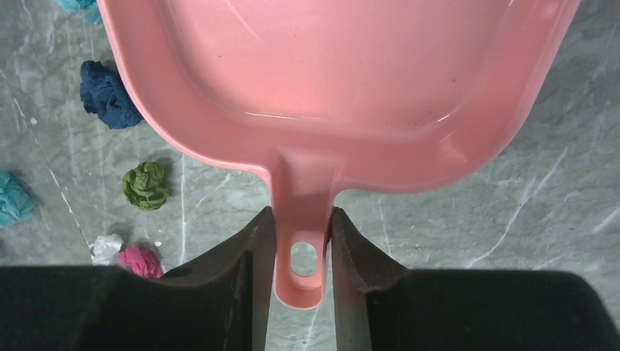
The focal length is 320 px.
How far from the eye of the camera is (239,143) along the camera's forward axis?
13.0 cm

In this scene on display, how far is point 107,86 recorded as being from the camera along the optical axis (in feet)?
0.682

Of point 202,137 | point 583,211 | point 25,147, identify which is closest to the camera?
point 202,137

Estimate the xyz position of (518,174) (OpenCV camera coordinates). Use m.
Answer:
(0.119, 0.000, 0.186)

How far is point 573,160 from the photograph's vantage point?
0.176m

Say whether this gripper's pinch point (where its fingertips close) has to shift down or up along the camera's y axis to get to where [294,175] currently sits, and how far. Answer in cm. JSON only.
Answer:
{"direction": "up", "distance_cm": 1.8}

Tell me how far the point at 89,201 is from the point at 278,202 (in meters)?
0.240

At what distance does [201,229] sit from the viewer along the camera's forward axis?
0.262 metres

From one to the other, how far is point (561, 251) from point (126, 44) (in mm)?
256

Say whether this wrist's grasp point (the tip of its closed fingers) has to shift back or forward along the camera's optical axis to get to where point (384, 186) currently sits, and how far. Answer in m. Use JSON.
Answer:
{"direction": "back", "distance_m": 0.028}

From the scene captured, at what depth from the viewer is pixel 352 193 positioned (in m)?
0.216

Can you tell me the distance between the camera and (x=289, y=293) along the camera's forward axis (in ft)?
0.496

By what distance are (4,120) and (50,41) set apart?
0.322 ft

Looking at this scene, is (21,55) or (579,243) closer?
(579,243)

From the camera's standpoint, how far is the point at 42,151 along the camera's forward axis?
0.272m

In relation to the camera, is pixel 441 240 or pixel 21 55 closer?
pixel 441 240

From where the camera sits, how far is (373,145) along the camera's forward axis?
134 millimetres

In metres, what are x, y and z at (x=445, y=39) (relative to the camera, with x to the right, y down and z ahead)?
(0.047, -0.048, 0.113)

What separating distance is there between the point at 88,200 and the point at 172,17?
0.230 m

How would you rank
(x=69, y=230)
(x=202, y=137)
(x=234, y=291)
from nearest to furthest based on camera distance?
(x=234, y=291)
(x=202, y=137)
(x=69, y=230)

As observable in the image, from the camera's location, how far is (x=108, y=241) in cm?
27.4

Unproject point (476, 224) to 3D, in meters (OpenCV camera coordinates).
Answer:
(0.104, 0.032, 0.204)

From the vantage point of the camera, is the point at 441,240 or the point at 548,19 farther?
the point at 441,240

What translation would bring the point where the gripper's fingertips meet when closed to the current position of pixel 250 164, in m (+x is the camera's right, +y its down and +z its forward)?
(-0.020, -0.022, -0.026)

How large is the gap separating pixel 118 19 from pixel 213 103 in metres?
0.046

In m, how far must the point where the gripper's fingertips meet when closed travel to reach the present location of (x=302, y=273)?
0.110
